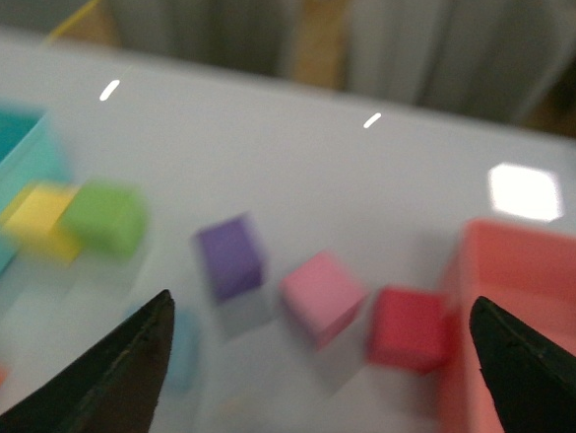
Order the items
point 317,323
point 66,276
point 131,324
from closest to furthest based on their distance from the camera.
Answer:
point 131,324 → point 317,323 → point 66,276

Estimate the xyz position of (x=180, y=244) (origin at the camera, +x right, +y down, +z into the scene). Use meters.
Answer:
(-0.124, 0.032, 0.453)

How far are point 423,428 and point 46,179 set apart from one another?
18.66 inches

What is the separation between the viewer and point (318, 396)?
1.195ft

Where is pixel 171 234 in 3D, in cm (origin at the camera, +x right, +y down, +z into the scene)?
(-13.6, 2.1, 46.0)

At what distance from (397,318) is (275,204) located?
0.675ft

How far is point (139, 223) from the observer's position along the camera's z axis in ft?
1.41

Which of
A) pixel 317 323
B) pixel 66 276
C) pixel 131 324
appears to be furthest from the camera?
pixel 66 276

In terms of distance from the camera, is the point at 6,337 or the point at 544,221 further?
the point at 544,221

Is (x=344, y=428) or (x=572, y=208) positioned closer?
(x=344, y=428)

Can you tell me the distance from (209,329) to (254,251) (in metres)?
0.10

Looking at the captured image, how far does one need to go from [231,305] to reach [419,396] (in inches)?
8.05

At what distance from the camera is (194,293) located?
420 millimetres

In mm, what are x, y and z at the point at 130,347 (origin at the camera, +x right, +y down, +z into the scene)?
(-31, 26, 77)

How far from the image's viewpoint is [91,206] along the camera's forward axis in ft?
1.33

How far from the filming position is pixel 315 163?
1.750 feet

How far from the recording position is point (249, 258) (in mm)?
379

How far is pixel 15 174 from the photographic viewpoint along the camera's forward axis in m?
0.41

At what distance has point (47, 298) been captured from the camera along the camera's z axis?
1.353 feet

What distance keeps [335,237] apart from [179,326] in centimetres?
20.5

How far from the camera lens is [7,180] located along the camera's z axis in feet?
1.30

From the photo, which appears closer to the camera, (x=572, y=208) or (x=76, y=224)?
(x=76, y=224)

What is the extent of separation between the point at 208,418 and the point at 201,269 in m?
0.15
